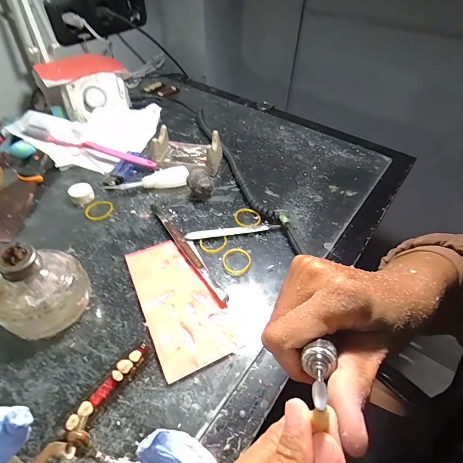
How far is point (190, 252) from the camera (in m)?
0.330
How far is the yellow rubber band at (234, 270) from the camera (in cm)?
33.0
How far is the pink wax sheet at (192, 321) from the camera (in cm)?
29.5
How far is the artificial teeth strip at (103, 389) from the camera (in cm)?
23.8
